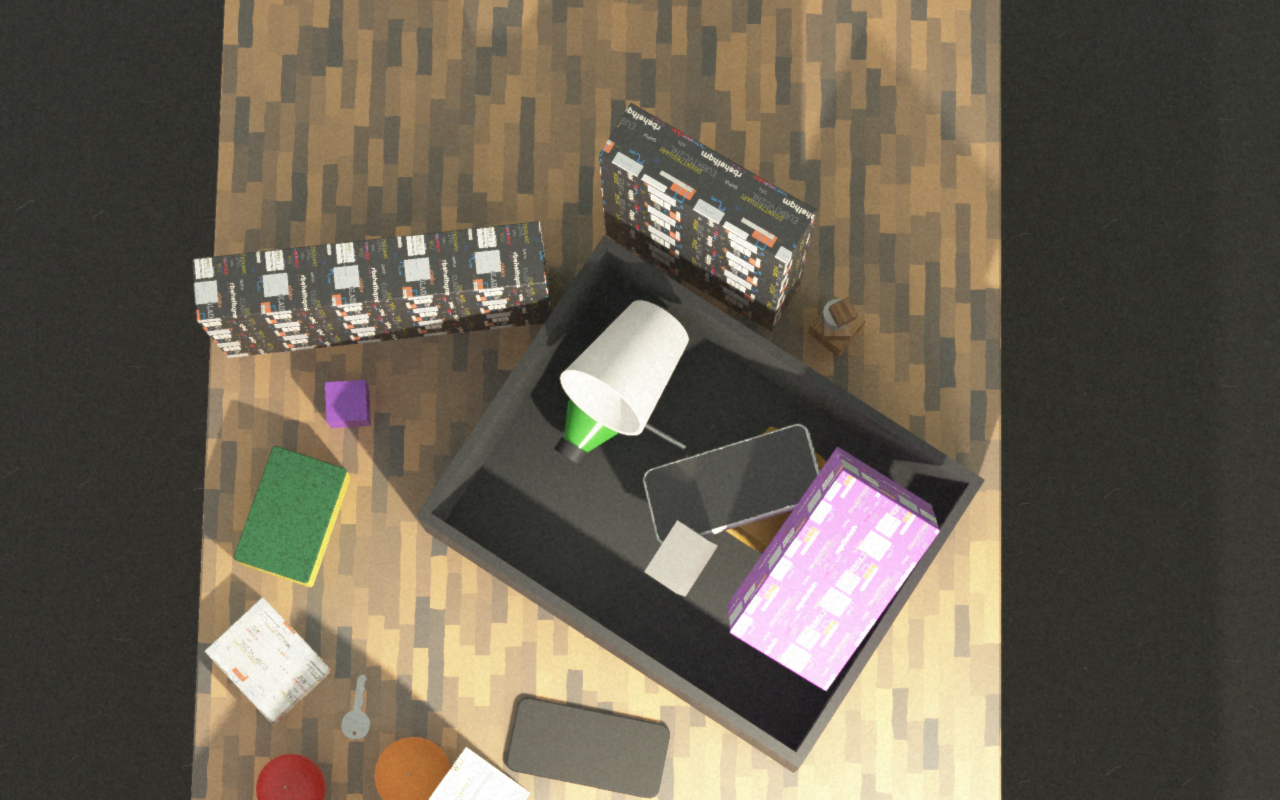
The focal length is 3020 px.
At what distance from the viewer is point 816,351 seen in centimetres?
278.3

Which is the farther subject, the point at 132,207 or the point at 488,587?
the point at 132,207

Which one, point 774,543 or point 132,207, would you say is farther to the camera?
point 132,207

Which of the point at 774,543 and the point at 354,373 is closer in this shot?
the point at 774,543

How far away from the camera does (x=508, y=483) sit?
276.2 centimetres

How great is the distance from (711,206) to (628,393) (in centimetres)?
20.8

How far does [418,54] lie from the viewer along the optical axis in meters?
2.83

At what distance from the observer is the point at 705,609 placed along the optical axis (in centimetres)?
274.3

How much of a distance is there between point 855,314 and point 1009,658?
1.04m

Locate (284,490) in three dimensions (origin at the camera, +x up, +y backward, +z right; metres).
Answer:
(-0.082, -2.726, -0.321)

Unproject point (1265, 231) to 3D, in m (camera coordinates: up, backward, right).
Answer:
(0.206, -3.694, 0.766)

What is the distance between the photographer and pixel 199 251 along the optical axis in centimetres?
369.9

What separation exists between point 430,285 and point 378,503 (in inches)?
10.18

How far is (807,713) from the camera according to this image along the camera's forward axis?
8.949 ft

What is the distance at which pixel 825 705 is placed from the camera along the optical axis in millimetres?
2674

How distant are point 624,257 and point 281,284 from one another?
1.002 ft

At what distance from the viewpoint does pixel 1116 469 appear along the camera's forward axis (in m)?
3.65
